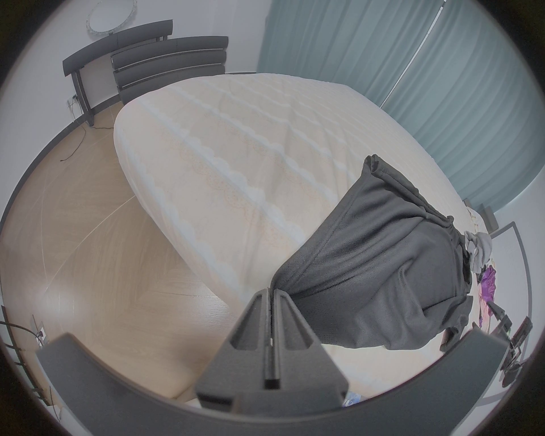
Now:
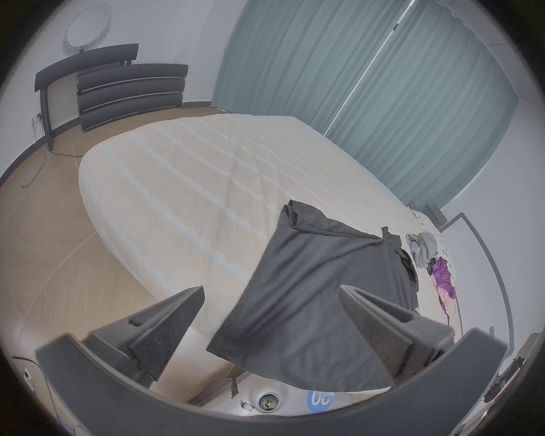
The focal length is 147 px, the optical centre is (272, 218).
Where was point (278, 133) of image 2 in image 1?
[335, 96]
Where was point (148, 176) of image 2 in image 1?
[188, 119]
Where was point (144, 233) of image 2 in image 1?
[176, 176]
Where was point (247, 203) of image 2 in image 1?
[311, 154]
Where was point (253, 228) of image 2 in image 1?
[319, 184]
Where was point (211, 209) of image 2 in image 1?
[266, 154]
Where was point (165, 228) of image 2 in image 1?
[205, 170]
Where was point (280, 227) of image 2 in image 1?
[351, 188]
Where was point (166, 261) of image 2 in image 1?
[201, 211]
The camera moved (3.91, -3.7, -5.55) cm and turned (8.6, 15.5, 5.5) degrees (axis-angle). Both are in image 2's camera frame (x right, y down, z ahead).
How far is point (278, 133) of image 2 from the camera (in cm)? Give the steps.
Match in image 1: (335, 96)
Lens distortion: too large to triangulate
Depth by eye ≈ 64.8 cm
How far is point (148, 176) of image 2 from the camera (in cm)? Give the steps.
Match in image 1: (188, 119)
Lens distortion: too large to triangulate
Depth by eye ≈ 21.6 cm
